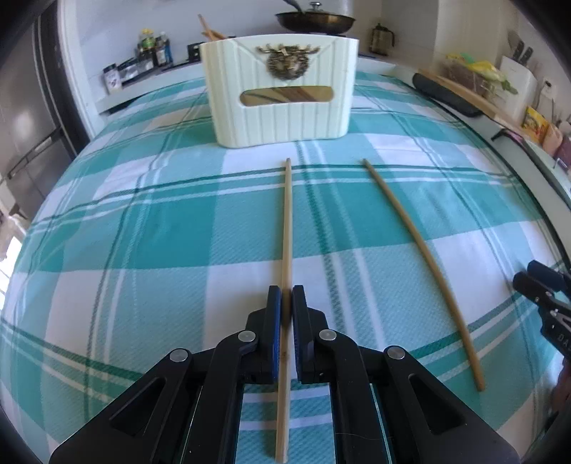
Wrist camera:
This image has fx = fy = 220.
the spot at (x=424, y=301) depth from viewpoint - 11.8 centimeters
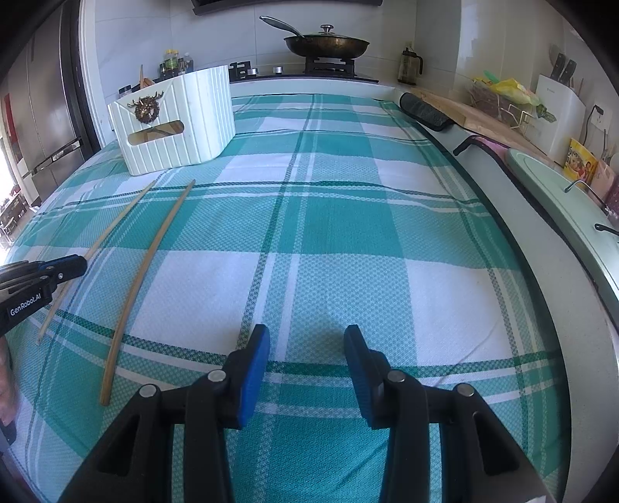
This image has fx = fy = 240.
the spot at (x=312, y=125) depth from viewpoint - 35.0 centimeters
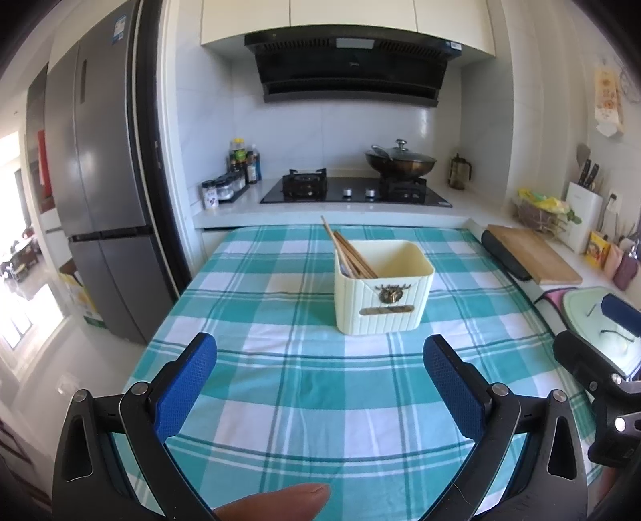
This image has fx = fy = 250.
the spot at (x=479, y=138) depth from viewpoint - 89.9 centimeters
